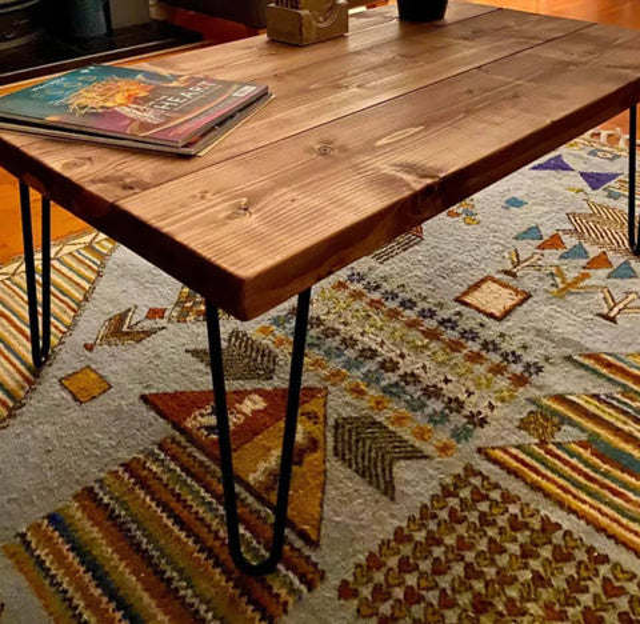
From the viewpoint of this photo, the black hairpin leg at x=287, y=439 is one hundred forty centimetres away.
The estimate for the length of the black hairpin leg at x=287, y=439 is thirty-five centimetres.
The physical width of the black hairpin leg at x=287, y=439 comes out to nine centimetres.
